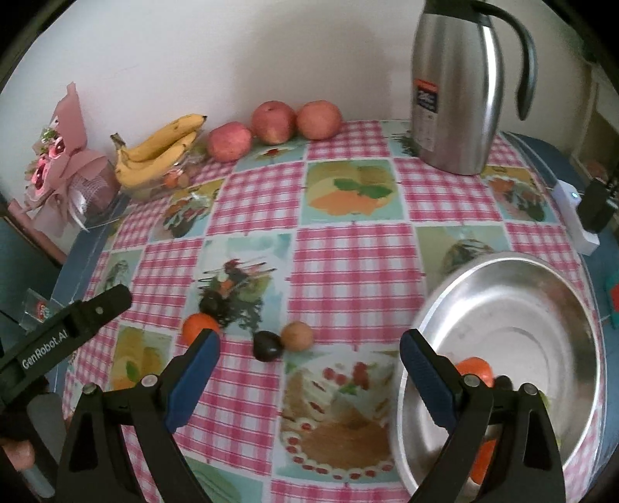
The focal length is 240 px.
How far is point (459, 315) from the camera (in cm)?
16.8
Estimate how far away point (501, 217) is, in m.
0.206
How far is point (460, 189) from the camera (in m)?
0.238
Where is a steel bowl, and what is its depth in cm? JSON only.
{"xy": [508, 310], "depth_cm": 15.8}
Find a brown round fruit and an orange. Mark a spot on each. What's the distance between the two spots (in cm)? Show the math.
Brown round fruit: pixel (297, 334), depth ≈ 17.6 cm
Orange: pixel (196, 322), depth ≈ 19.0 cm
Difference in the image plane ≈ 9.1 cm
Depth difference = 19.0 - 17.6 = 1.4 cm
Total distance = √(difference in the image plane² + depth difference²) = √(9.1² + 1.4²) = 9.2 cm
